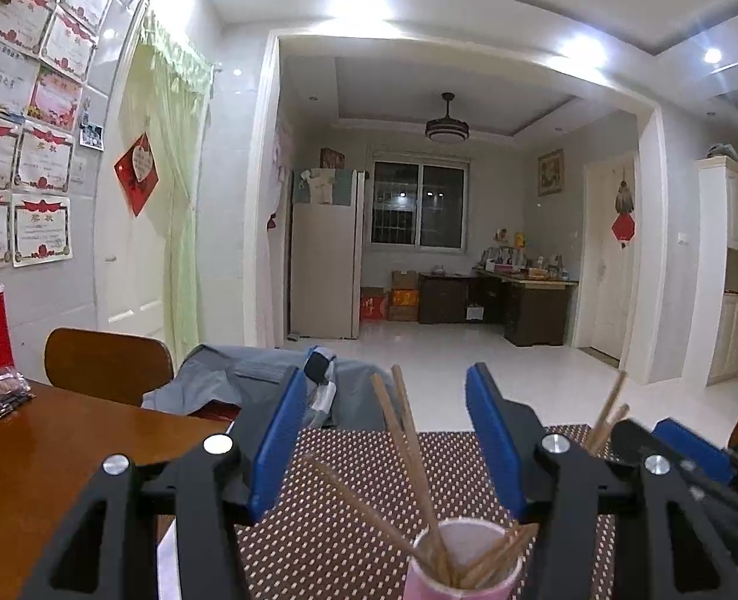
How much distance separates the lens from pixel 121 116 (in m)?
1.132

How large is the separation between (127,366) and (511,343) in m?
3.449

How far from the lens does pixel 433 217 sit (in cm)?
444.8

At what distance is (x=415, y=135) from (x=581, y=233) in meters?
2.374

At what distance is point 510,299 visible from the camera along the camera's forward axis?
142.25 inches

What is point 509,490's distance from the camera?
7.2cm

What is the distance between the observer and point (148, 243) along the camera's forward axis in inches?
64.02

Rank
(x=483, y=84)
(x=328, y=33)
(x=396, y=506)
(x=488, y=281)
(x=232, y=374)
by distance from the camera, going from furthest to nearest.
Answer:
(x=488, y=281), (x=483, y=84), (x=328, y=33), (x=232, y=374), (x=396, y=506)

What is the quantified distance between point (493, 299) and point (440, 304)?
25.03 inches

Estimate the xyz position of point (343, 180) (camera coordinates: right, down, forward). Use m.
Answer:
(-0.253, -1.154, 3.393)

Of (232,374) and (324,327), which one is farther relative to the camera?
(324,327)

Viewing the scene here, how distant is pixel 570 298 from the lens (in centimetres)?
332.0

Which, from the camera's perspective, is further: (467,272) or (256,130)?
(467,272)

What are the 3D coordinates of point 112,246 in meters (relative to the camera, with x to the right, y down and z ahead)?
(-1.118, -0.213, 1.282)

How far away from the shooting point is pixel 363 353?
124.33 inches

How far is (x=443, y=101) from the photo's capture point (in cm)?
329.3

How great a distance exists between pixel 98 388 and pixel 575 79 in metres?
3.050

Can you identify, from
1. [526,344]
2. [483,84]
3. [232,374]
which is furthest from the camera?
[526,344]

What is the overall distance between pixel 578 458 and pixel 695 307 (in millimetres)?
3400

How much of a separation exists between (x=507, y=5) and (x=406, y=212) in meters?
3.041

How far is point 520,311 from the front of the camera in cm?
334.5

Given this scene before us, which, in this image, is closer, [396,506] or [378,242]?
[396,506]

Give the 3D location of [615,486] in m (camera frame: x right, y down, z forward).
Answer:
(0.056, 0.044, 0.061)
